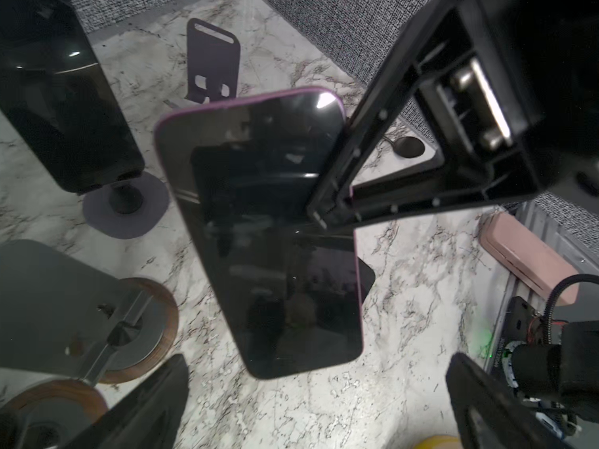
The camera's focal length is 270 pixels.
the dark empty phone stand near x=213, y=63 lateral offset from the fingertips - left 0.116 metres
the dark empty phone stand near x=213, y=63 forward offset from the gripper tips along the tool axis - 0.290 metres
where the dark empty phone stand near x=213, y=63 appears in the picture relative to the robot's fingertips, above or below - above
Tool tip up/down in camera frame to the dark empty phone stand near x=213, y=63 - up
